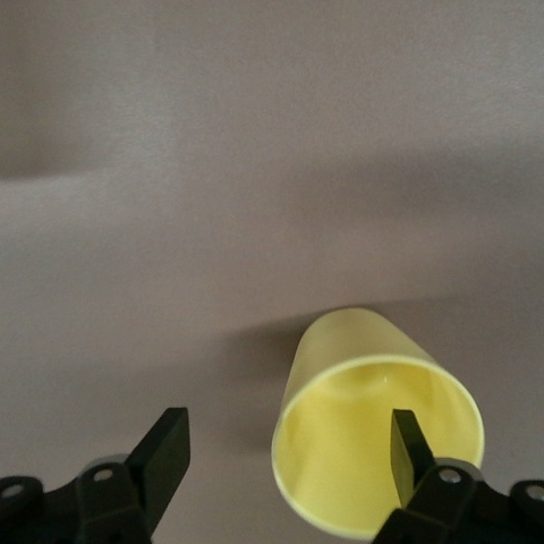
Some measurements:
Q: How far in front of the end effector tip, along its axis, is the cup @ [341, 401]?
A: ~7 cm
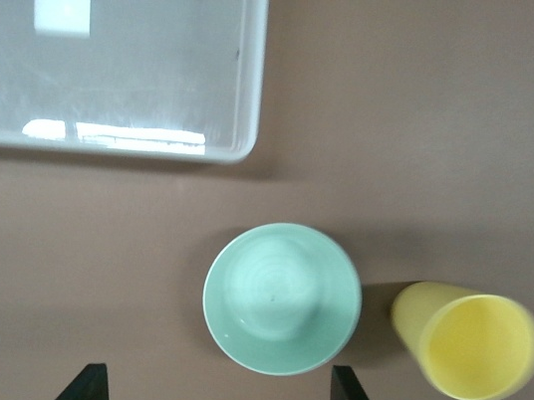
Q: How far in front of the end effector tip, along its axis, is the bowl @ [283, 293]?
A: ~17 cm
